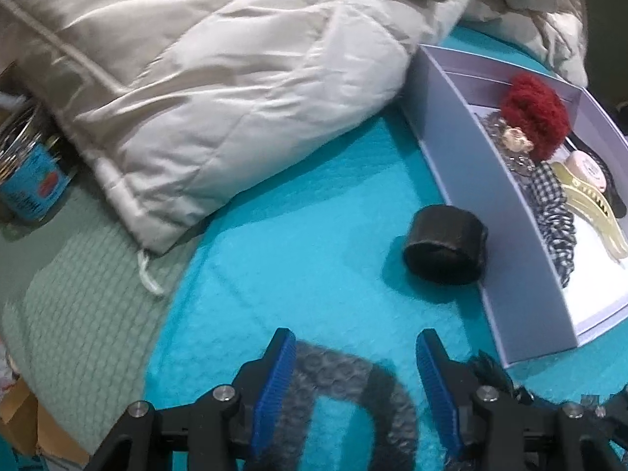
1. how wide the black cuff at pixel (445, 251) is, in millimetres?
40 mm
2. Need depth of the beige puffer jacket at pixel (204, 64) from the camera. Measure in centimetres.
12.1 cm
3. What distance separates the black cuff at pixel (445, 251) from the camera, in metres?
0.138 m
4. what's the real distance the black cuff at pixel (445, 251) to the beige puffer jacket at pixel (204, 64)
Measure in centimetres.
15.7 cm
